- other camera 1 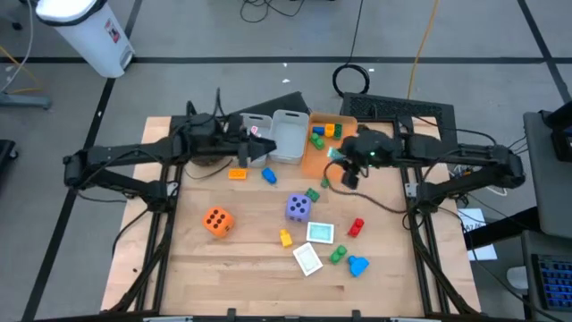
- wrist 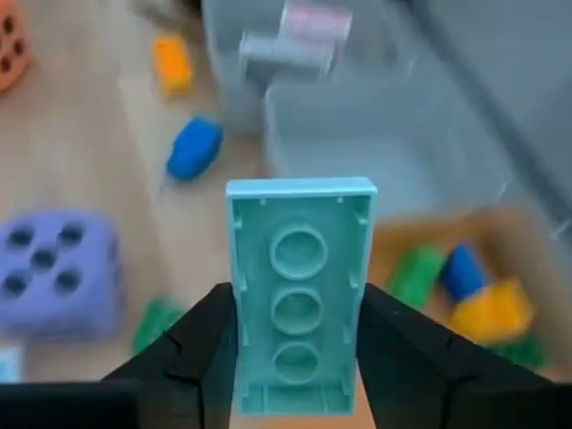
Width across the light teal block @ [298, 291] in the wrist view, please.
Best guess: 1.2 inches.
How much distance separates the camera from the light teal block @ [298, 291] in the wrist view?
3.7 inches from the camera.
